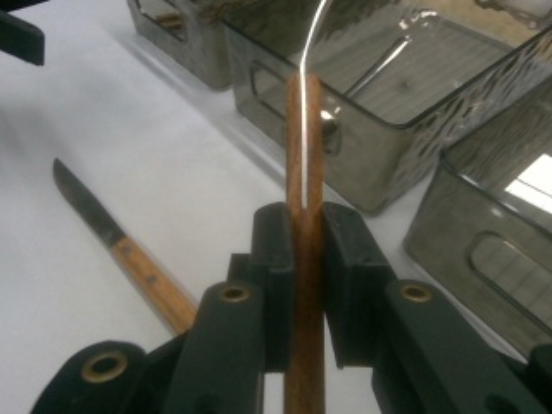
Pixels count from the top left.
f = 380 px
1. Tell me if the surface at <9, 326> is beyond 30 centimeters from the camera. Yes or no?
No.
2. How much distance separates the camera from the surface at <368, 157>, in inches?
Roughly 8.2 inches.
